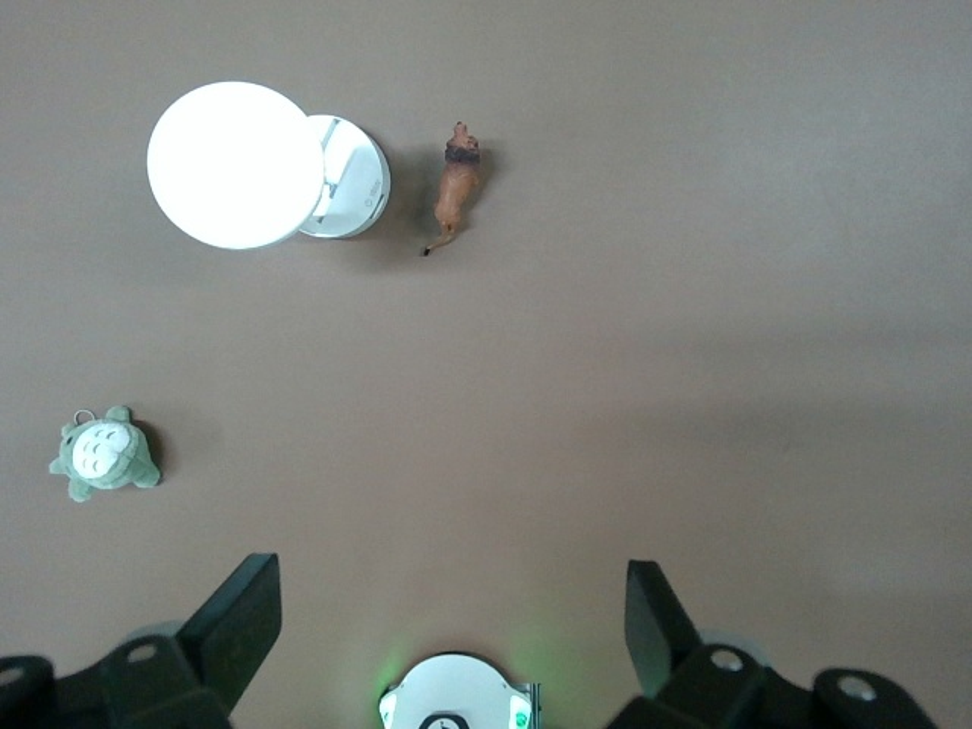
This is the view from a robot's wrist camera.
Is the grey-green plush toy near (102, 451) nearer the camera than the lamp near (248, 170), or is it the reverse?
lamp
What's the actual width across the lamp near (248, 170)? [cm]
10.8
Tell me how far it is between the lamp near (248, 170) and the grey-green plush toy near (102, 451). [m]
0.400
